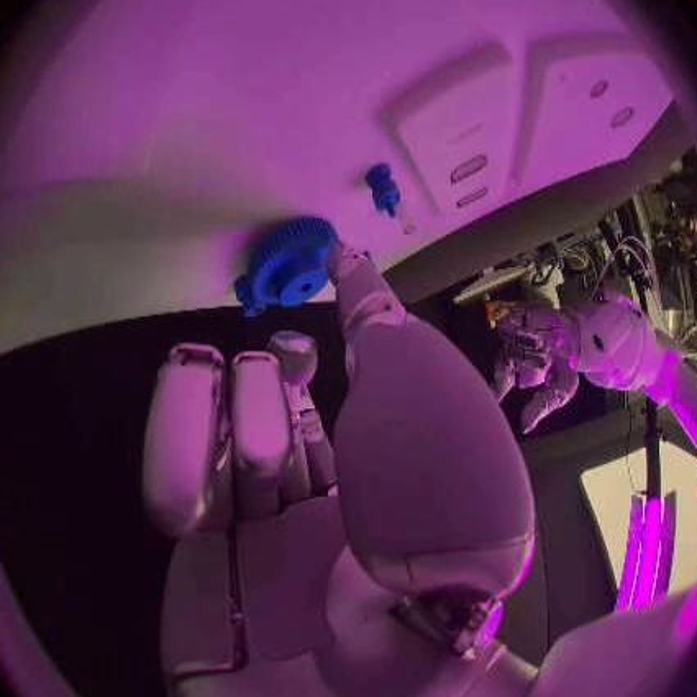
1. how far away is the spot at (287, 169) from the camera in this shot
78 mm
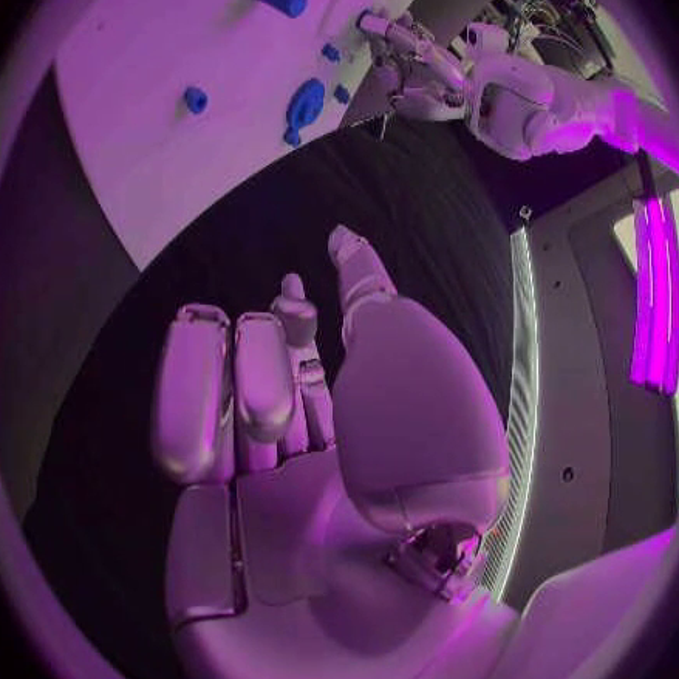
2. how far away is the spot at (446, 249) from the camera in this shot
1055 mm
